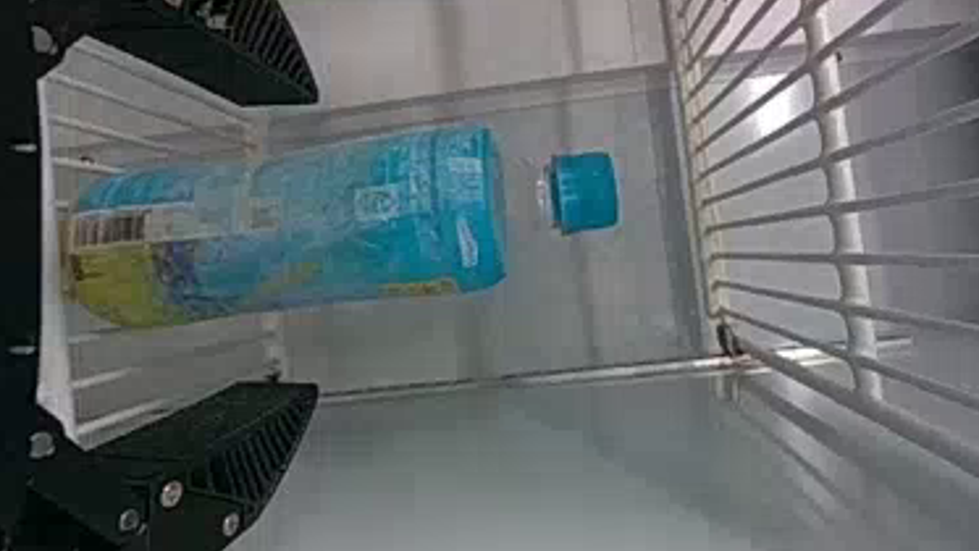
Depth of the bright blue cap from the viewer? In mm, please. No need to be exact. 203 millimetres
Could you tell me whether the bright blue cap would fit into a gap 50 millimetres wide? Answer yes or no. Yes
